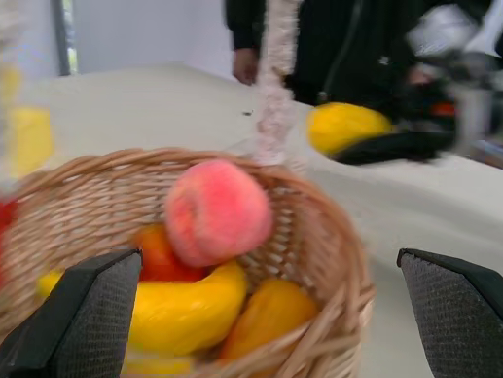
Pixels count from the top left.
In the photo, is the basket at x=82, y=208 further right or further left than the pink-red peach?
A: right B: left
B: left
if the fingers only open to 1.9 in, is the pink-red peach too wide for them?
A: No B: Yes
B: Yes
